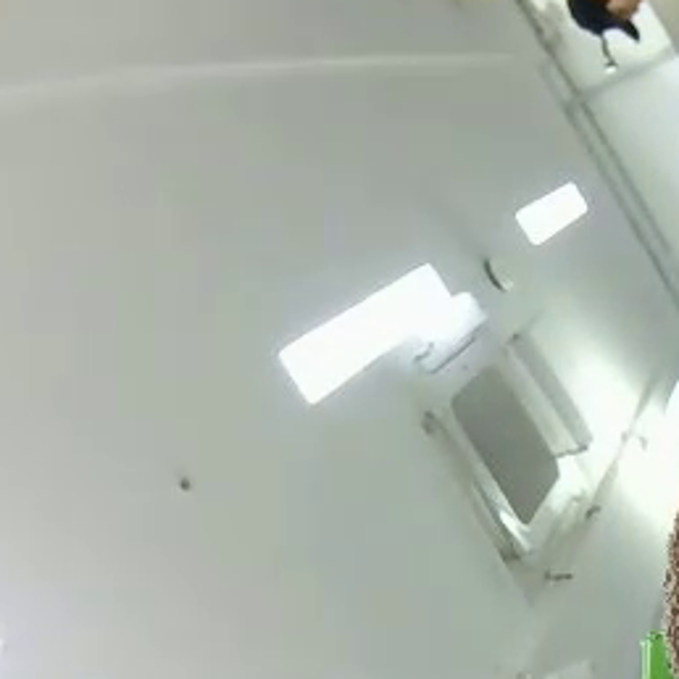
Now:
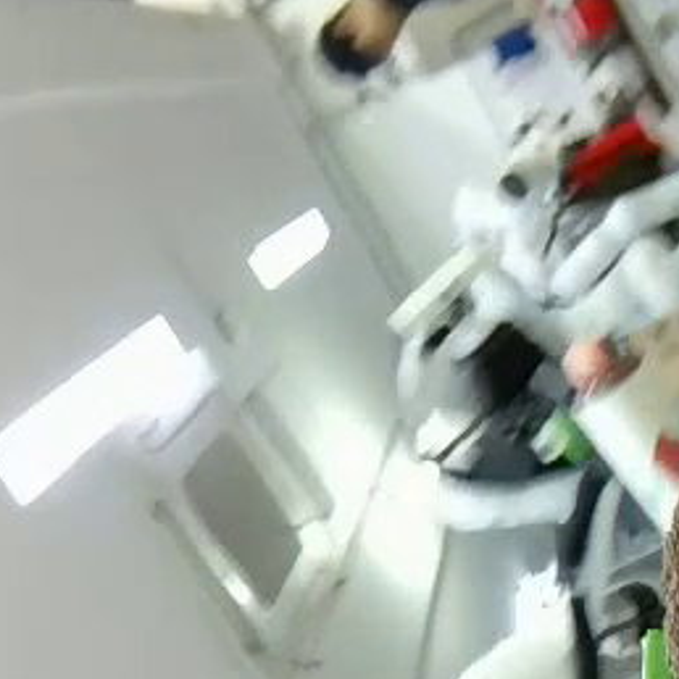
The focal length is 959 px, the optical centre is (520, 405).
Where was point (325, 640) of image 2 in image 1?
[576, 557]
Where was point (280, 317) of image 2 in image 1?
[544, 270]
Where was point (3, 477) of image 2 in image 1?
[294, 376]
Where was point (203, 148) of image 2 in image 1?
[470, 114]
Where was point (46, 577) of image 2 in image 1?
[324, 470]
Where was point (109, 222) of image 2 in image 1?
[385, 174]
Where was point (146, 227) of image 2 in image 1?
[419, 181]
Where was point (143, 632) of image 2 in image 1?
[409, 529]
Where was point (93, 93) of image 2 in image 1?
[366, 60]
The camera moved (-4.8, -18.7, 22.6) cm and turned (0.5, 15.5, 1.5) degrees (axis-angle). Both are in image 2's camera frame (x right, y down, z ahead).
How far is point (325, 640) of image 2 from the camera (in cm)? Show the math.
Same point in image 1: (576, 557)
Lens distortion: too large to triangulate
Depth ≈ 309.2 cm
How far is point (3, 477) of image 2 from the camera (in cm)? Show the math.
Same point in image 1: (294, 376)
Lens distortion: too large to triangulate
Depth ≈ 205.7 cm
